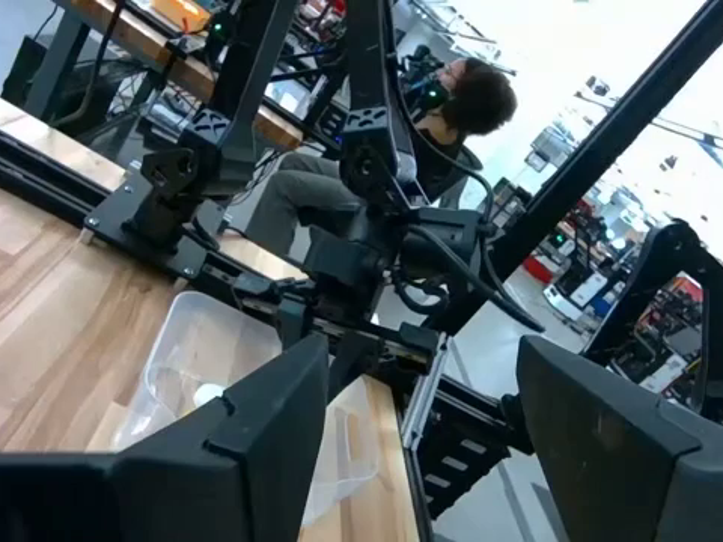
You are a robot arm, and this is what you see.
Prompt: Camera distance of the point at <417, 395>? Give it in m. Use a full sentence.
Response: Relative to the camera, the point at <417, 395> sits at a depth of 0.614 metres.

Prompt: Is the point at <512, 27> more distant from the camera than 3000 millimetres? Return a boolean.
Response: True

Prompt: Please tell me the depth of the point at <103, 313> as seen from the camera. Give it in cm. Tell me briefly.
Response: The point at <103, 313> is at a depth of 45.4 centimetres.

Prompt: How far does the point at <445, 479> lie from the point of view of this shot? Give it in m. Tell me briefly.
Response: The depth of the point at <445, 479> is 0.739 metres.

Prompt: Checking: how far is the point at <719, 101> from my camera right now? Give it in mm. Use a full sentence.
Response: The range from the camera to the point at <719, 101> is 4157 millimetres.

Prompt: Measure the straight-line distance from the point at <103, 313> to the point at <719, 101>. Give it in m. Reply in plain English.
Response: Straight-line distance, the point at <103, 313> to the point at <719, 101>: 5.277 metres.

